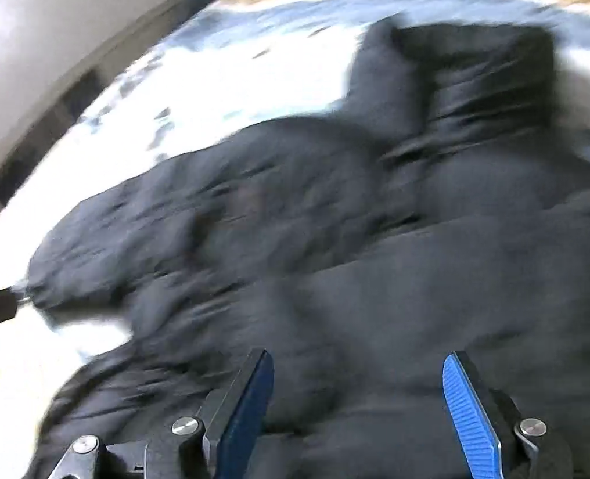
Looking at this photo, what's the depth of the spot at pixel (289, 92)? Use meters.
Approximately 0.565 m.

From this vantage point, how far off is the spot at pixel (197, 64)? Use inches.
Approximately 32.7 in.

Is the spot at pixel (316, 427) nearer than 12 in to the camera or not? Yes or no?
Yes.

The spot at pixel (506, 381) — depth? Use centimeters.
Approximately 15.3 cm.

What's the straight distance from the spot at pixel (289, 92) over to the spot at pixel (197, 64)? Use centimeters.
Approximately 42.2 cm.

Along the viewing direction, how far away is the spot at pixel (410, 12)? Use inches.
Approximately 26.6 in.

